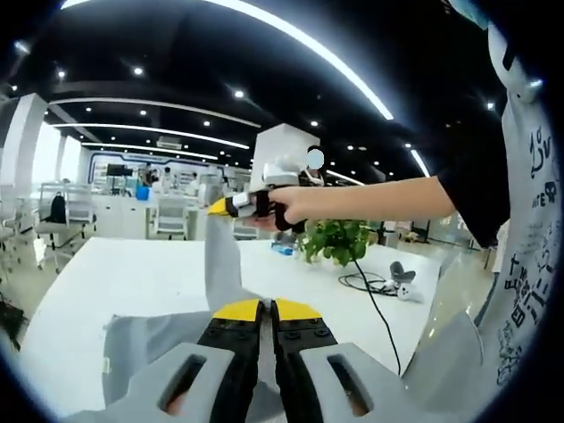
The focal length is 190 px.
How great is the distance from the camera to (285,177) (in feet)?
1.129

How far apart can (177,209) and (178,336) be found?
253.1cm

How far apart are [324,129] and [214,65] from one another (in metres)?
2.638

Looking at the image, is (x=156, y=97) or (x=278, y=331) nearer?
(x=278, y=331)

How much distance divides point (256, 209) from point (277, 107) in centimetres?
352.7

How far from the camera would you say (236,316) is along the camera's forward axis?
8.4 cm

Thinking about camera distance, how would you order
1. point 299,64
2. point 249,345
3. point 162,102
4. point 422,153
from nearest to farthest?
point 249,345
point 299,64
point 162,102
point 422,153

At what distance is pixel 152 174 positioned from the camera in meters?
4.758

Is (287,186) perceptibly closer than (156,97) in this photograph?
Yes

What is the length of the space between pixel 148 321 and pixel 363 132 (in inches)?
172.94

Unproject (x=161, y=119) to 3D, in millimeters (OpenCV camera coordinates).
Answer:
(-3024, -2359, 3647)

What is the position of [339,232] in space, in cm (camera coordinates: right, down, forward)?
(27.5, 9.9, 87.4)

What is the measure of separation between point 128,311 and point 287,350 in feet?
1.701

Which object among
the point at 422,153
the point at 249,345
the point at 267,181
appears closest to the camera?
the point at 249,345

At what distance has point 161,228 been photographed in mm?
2288

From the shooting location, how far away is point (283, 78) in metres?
2.430

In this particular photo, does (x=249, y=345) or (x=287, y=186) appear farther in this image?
(x=287, y=186)

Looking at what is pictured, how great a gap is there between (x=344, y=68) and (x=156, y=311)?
2.351 m

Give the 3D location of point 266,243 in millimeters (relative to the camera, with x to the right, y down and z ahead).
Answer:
(-111, 225, 1335)

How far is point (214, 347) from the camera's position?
0.190 feet

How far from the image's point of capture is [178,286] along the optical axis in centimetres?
53.7

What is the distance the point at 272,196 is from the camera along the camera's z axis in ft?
1.095

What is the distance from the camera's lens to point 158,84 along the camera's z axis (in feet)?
7.300
